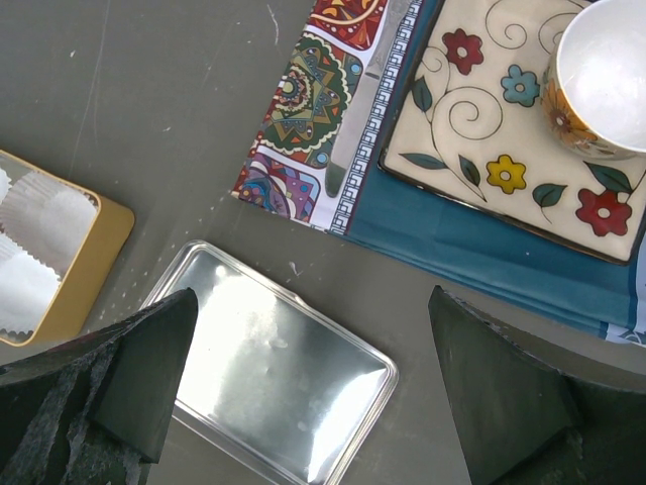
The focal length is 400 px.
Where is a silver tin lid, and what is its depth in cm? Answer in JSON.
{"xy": [274, 375], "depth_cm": 30.2}
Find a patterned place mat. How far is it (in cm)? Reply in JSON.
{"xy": [314, 112], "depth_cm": 32.8}
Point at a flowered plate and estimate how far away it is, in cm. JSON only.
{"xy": [474, 132], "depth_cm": 32.2}
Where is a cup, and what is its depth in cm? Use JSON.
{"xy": [601, 76], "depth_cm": 31.6}
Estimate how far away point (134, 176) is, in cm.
32.7
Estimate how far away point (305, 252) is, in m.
0.32
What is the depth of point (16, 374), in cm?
7.3
